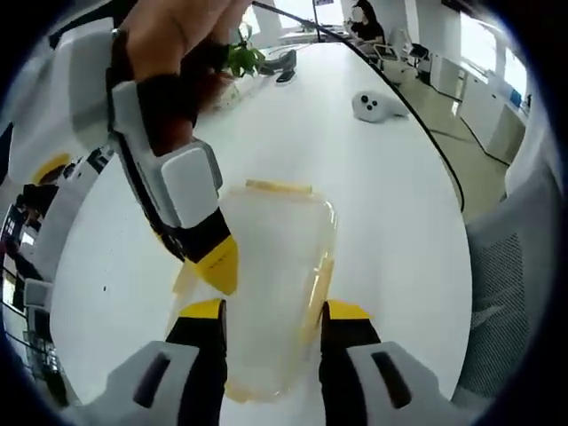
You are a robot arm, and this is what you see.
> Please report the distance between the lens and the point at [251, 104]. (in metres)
Roughly 0.430 meters
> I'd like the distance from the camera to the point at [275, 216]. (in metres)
Roughly 0.235 meters
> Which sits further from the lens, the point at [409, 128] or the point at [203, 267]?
The point at [409, 128]
